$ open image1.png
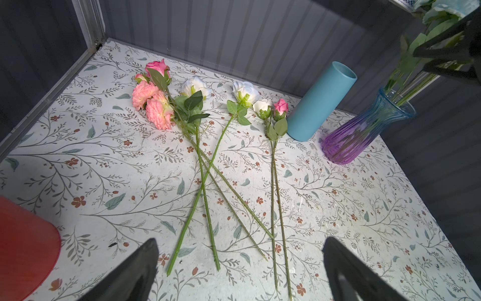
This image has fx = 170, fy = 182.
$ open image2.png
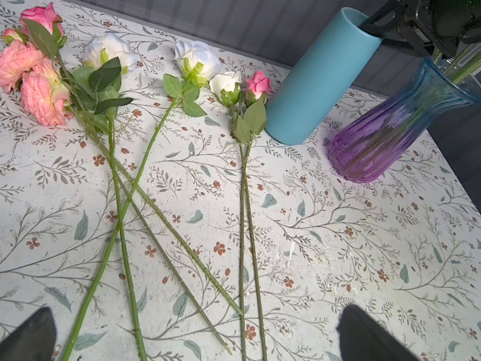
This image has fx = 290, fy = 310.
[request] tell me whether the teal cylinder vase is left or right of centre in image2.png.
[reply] Right.
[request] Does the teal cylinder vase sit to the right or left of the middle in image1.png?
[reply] Right.
